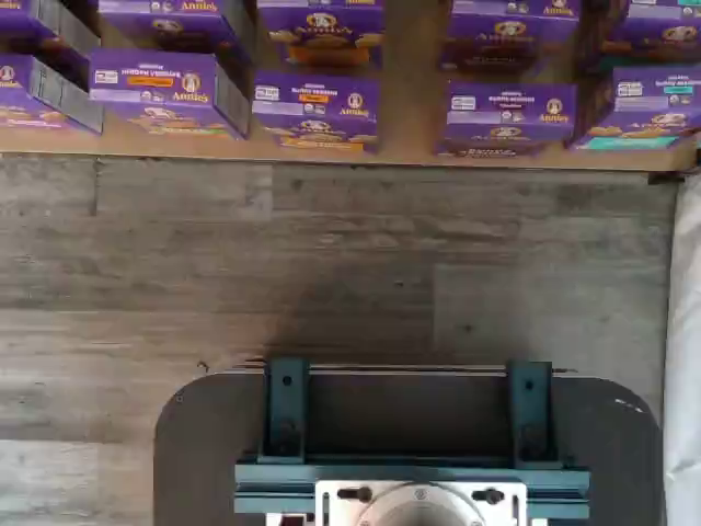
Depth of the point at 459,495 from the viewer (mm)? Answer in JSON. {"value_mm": 584}
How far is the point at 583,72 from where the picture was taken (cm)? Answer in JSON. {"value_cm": 89.9}
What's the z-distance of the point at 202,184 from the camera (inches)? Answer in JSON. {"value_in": 39.7}
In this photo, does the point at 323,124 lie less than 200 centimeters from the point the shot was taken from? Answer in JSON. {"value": true}
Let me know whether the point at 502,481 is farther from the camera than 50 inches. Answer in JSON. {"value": false}
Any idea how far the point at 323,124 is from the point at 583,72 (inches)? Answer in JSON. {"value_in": 15.2}
